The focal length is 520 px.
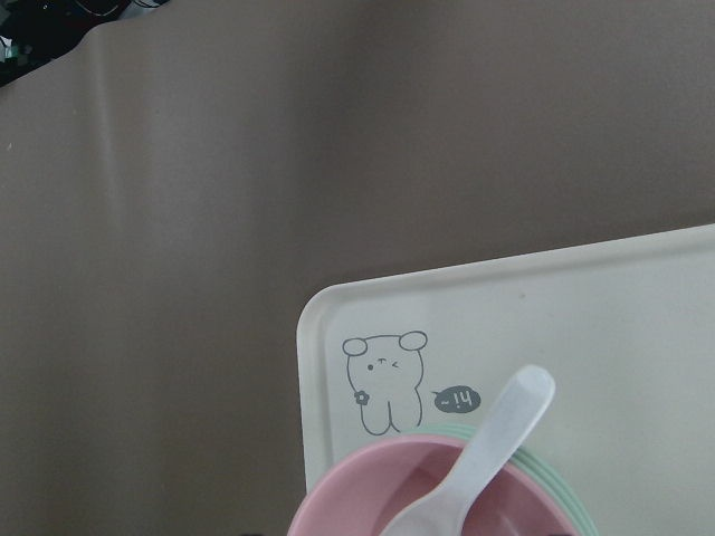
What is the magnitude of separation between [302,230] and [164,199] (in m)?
0.145

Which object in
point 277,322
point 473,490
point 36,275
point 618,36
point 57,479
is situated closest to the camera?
point 473,490

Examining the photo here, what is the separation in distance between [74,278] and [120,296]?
6.6cm

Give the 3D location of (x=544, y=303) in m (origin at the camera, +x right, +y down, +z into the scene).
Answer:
(0.107, 0.021, 0.297)

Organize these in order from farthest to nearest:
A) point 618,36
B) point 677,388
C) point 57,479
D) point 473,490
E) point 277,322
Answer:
point 57,479 → point 277,322 → point 618,36 → point 677,388 → point 473,490

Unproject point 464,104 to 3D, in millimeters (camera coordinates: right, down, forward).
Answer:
(68, -105, 336)

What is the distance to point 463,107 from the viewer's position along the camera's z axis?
13.21 inches

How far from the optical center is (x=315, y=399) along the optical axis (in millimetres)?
353

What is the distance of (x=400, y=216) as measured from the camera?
346mm

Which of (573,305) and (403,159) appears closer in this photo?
(573,305)

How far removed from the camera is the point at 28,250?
1.700 ft

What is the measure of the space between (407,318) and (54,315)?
1.166 feet

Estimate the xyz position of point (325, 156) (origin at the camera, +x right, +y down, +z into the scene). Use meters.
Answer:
(-0.024, -0.080, 0.377)

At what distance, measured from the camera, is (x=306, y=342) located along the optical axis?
0.358 m

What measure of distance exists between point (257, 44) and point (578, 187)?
0.276m

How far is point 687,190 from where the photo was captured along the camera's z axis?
0.902 feet

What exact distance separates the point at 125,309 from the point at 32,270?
5.55 inches

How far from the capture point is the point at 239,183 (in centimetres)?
40.9

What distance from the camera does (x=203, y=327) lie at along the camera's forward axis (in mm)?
407

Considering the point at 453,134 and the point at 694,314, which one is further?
the point at 453,134

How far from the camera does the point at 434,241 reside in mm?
333

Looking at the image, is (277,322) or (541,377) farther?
(277,322)

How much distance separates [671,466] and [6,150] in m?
0.658
